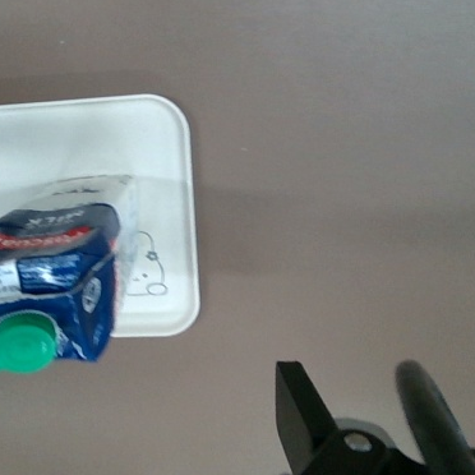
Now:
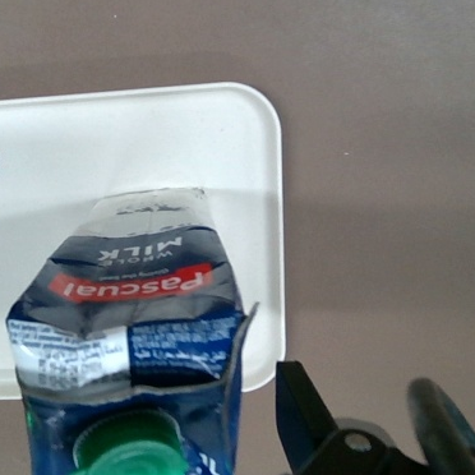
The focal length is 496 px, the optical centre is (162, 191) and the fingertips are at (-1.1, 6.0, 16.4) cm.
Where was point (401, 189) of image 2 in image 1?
[290, 179]
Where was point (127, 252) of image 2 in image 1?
[46, 220]
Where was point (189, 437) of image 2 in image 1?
[64, 330]
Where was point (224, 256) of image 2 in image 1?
[102, 222]
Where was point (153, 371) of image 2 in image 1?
[34, 286]
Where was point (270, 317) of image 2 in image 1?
[187, 278]
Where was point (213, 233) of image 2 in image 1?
[109, 208]
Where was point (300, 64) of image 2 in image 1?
[205, 80]
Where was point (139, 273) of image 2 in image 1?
[46, 233]
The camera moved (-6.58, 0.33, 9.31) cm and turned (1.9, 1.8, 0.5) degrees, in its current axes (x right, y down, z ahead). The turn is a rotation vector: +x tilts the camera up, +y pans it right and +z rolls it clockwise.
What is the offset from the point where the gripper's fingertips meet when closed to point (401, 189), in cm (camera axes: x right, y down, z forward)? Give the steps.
Match in image 1: (290, 179)
Lens distortion: small
With the camera's turn undone = (290, 179) rotated by (-1.9, -1.8, -0.5) degrees = (273, 194)
Shift in x = 273 - 401 = -128 px
Pixels from centre = 273 - 162 = 111 px
Depth = (focal length * move right - pixels from centre * move ahead) / shift = (496 * (-6.58) - 111 * 9.31) / (-128) = (-3263.68 - 1033.41) / (-128) = -4297.09 / (-128) = 33.6 cm
Right of the camera ≈ 16.3 cm
Down from the camera ≈ -0.1 cm
Offset = (right, down, depth) - fingertips = (16.3, -0.1, 33.6) - (-1.1, 6.0, 16.4) = (17.4, -6.1, 17.2) cm
Between the fingers? no
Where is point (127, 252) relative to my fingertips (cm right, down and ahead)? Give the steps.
Match in image 1: (46, 220)
Lens distortion: small
With the camera's turn undone = (46, 220) rotated by (-1.9, -1.8, -0.5) degrees = (29, 238)
Shift in x = 29 - 127 = -98 px
Pixels from centre = 29 - 162 = -133 px
Depth = (focal length * move right - pixels from centre * move ahead) / shift = (496 * (-6.58) - (-133) * 9.31) / (-98) = (-3263.68 - (-1238.23)) / (-98) = -2025.45 / (-98) = 20.7 cm
Right of the camera = (x - centre x) * depth / focal length = (127 - 162) * 20.7 / 496 = -1.5 cm
Down from the camera = (y - centre y) * depth / focal length = (252 - 191) * 20.7 / 496 = 2.5 cm
Offset = (right, down, depth) - fingertips = (-1.5, 2.5, 20.7) - (-1.1, 6.0, 16.4) = (-0.4, -3.5, 4.3) cm
Between the fingers? no
